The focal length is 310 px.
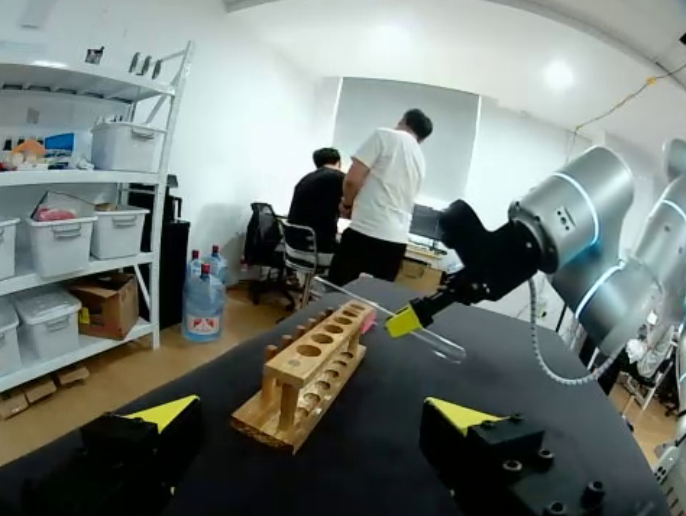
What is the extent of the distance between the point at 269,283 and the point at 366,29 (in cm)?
249.7

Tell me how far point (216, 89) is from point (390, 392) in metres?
2.435

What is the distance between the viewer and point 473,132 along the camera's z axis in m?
2.523

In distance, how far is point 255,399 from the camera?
0.889 ft

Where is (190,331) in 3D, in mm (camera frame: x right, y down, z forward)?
(-942, 441, 1681)

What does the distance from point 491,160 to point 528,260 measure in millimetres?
2689

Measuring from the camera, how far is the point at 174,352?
1.510m

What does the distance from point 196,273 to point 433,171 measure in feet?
7.290

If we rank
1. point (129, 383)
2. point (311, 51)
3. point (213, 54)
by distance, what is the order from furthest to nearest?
point (311, 51) > point (213, 54) > point (129, 383)

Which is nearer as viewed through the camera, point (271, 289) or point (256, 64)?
point (256, 64)

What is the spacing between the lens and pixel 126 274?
1.361m

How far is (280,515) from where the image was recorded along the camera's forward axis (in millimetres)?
156

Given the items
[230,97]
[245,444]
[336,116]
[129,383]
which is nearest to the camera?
[245,444]

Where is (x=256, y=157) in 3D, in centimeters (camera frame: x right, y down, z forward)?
(-77.1, -94.5, 263.8)

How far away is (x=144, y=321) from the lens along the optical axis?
147.3 centimetres

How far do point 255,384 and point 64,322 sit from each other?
4.133 feet

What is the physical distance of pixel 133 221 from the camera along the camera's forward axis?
3.869ft

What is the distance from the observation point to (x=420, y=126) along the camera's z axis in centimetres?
157.7

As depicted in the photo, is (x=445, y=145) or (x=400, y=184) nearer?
(x=400, y=184)

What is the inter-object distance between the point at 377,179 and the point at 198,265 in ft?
4.053

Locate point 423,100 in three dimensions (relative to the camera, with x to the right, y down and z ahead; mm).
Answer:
(811, -1545, 2644)

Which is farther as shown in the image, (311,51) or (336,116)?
(336,116)

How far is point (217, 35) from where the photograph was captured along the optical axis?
1777mm
